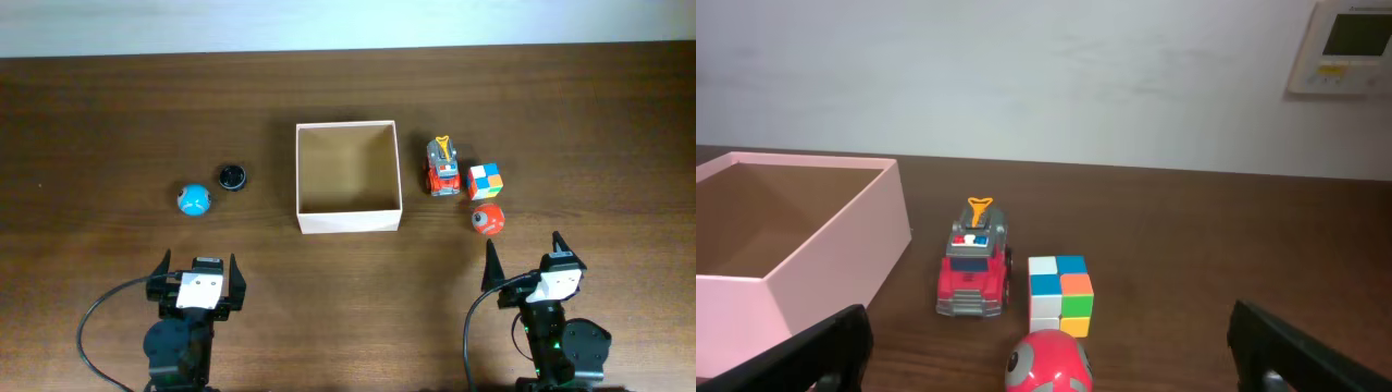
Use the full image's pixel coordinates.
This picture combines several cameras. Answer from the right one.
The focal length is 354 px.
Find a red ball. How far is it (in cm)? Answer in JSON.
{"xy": [1049, 365], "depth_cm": 21.8}
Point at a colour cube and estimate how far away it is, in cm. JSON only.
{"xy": [1060, 293], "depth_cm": 27.8}
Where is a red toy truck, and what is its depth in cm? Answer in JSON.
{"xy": [976, 271], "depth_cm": 30.4}
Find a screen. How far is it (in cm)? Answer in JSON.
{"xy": [1346, 46], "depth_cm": 49.1}
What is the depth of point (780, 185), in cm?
39.4
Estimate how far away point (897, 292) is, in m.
0.344
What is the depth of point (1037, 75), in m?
0.562
